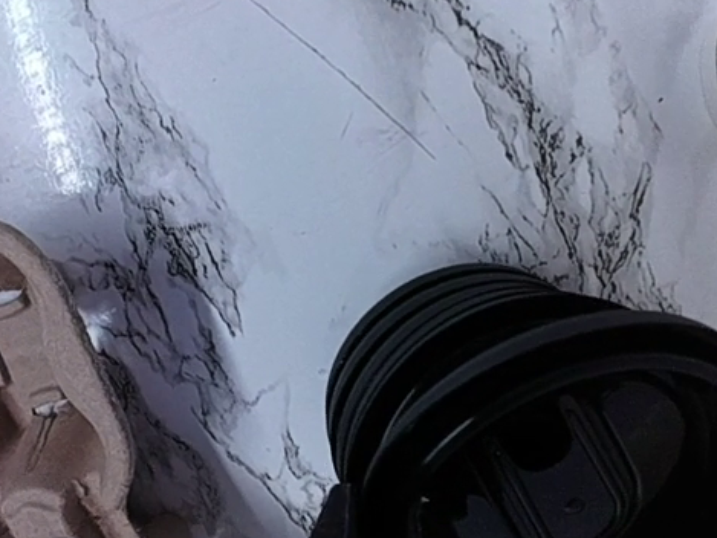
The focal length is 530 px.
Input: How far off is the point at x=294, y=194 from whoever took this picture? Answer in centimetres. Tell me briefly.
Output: 16.4 centimeters, roughly.
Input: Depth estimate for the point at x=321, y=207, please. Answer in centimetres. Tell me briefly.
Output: Roughly 16.5 centimeters.
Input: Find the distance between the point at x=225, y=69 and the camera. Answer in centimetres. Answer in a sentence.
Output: The camera is 15.4 centimeters from the point at x=225, y=69.
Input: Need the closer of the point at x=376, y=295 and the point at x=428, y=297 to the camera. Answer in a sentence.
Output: It looks like the point at x=428, y=297 is nearer.
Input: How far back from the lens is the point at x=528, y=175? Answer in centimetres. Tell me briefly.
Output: Around 16.6 centimeters.
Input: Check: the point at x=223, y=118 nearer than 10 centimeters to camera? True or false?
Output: false
